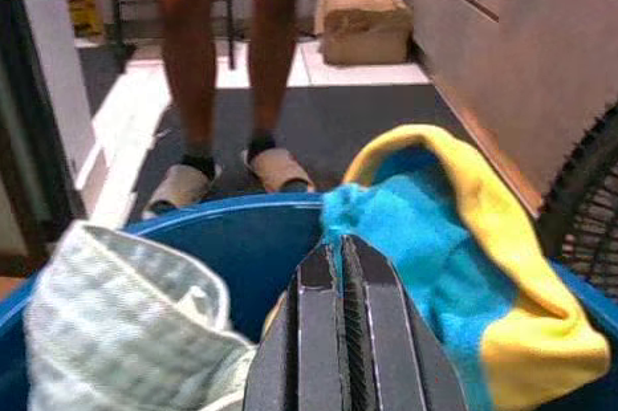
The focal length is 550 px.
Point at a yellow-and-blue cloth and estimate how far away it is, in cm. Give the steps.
Position in the image: (422, 198)
Edge pixels: (371, 141), (539, 404)
Size in pixels = sqrt((539 - 371)^2 + (404 - 141)^2) = 312 px
Real size: about 15.1 cm
Distance = focal length * real size / size in pixels = 550 * 15.1 / 312 = 26.6 cm
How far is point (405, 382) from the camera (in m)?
0.073
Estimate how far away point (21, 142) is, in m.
1.031
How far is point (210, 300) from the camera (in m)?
0.298
